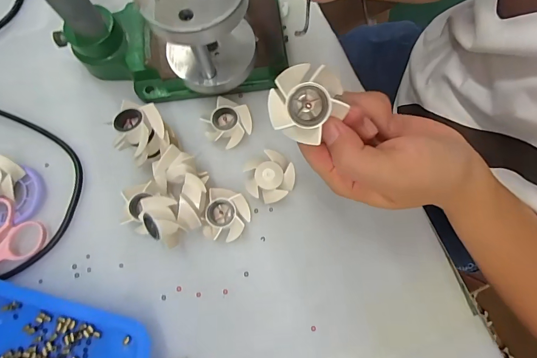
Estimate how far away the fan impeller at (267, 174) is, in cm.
29.0
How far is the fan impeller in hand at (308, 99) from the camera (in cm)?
19.3
